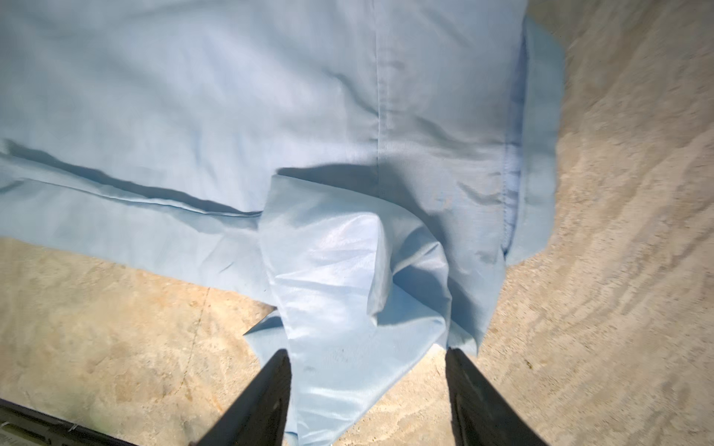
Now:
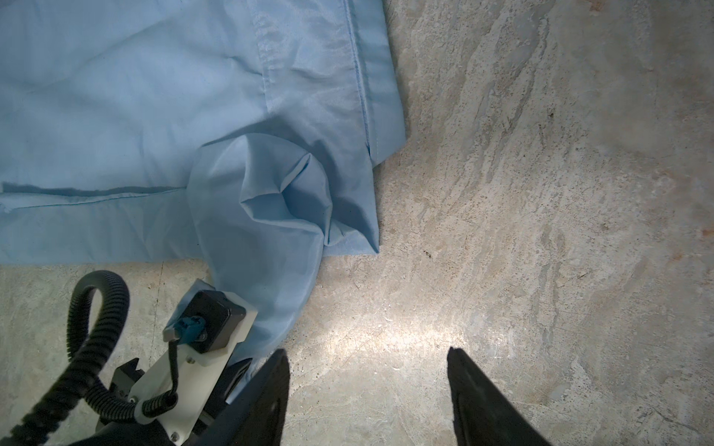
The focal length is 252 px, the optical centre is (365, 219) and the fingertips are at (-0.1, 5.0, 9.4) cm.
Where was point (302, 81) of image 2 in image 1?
[430, 140]
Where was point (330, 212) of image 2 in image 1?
[449, 310]
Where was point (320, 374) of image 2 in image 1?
[377, 439]
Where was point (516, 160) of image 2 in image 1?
[665, 300]
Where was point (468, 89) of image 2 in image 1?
[635, 206]
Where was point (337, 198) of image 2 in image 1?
[455, 292]
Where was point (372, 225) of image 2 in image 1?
[483, 327]
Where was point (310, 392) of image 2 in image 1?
out of view
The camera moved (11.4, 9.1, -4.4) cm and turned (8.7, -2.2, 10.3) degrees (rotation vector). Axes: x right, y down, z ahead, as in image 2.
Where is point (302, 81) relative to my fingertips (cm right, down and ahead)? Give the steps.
Same point in image 1: (430, 140)
Lens distortion: small
With the camera's turn undone = (430, 140) rotated by (-8.7, 2.2, -10.3) degrees = (426, 169)
Disparity in x = 426 − 302 = 124 px
Pixels from centre = 426 − 365 = 61 px
Depth = (focal length × move right − pixels from centre × move ahead) / disparity = (252 × 11.4 − 61 × (-4.4)) / 124 = (2872.8 − (-268.4)) / 124 = 3141.2 / 124 = 25.3 cm
Right of the camera ≈ -6.4 cm
Down from the camera ≈ -13.1 cm
Offset = (right, down, depth) − fingertips = (-6.4, -13.1, 25.3) − (-0.1, 5.0, 9.4) = (-6.3, -18.1, 15.9) cm
Between the fingers? no
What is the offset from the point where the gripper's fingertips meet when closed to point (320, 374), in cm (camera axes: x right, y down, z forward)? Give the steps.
Same point in image 1: (377, 439)
Lens distortion: small
With the camera's turn undone = (377, 439) rotated by (-8.7, 2.2, -10.3) degrees = (439, 511)
Disparity in y = 511 − 374 = 137 px
Pixels from centre = 511 − 219 = 292 px
Depth = (focal length × move down − pixels from centre × move ahead) / disparity = (252 × 9.1 − 292 × (-4.4)) / 137 = (2293.2 − (-1284.8)) / 137 = 3578 / 137 = 26.1 cm
Right of the camera ≈ -4.7 cm
Down from the camera ≈ 15.1 cm
Offset = (right, down, depth) − fingertips = (-4.7, 15.1, 26.1) − (-0.1, 5.0, 9.4) = (-4.6, 10.1, 16.7) cm
Between the fingers? no
